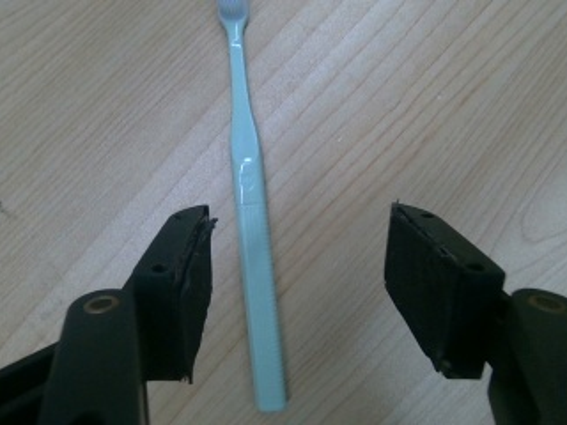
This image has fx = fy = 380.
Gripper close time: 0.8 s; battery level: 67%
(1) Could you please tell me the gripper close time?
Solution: 0.8 s
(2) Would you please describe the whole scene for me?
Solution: A light blue toothbrush lies on a pale wood-grain surface, with its head partly cut off at the top of the photo. Two black gripper jaws come in from the lower left and lower right, on either side of the handle.
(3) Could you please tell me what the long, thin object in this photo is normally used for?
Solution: Brushing teeth
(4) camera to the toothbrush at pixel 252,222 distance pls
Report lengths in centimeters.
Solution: 15.3
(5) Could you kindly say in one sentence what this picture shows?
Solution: The picture shows a light blue toothbrush on a pale wood-grain surface between the two black jaws of a gripper.
